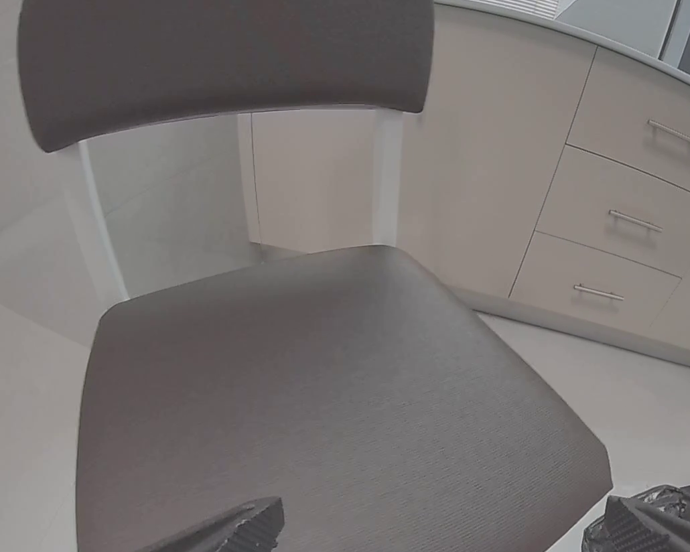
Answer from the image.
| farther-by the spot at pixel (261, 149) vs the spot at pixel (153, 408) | 70 centimetres. |
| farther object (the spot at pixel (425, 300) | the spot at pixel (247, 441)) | The spot at pixel (425, 300). |
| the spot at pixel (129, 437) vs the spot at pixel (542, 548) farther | The spot at pixel (129, 437). |
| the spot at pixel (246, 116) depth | 90 centimetres. |
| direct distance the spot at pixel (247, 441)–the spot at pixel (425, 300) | 22 centimetres. |
